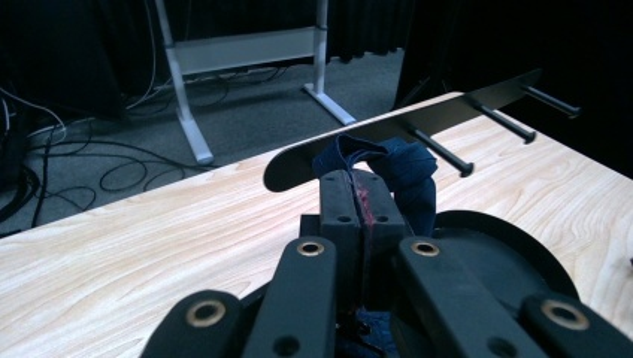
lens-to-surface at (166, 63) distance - 170.5 cm
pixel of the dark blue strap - (406, 173)
